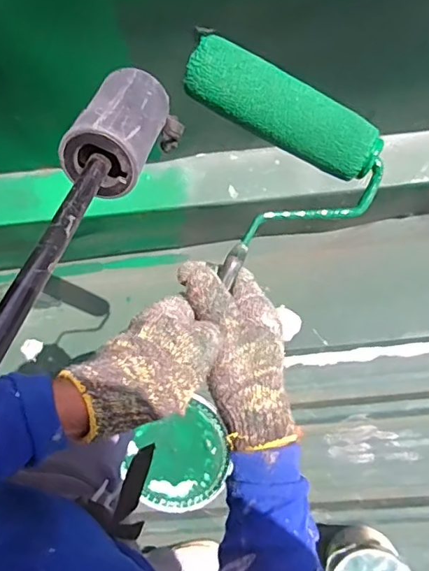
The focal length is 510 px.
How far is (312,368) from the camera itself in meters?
1.372

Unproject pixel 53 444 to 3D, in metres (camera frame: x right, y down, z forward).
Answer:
(-0.106, 0.105, 0.331)

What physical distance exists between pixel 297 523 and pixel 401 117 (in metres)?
0.950

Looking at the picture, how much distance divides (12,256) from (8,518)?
1.349m

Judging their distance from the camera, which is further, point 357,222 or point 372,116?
point 357,222

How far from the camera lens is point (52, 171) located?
114.1 centimetres

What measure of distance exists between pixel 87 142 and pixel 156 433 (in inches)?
49.28

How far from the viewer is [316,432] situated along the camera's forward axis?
1351mm

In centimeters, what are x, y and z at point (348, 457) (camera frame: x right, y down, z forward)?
(34.5, 44.4, 133.0)

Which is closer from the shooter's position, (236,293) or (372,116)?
(236,293)

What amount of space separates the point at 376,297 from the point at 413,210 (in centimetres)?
25.3

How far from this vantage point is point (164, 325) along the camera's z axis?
14.30 inches

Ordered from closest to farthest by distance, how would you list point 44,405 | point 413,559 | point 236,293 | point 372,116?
point 44,405, point 236,293, point 372,116, point 413,559

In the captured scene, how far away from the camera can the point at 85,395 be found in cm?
32.8

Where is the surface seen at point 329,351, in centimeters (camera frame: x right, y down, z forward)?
(30.4, 17.7, 137.2)

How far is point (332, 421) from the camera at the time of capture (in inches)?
53.21

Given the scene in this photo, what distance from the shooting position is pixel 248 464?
395 millimetres

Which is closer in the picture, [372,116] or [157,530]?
[372,116]

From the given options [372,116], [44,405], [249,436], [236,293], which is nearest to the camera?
[44,405]

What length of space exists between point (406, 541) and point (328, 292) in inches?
25.21

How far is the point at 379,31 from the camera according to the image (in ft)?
2.962

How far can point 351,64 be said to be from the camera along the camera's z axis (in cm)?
96.1

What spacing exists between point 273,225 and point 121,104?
3.848 ft
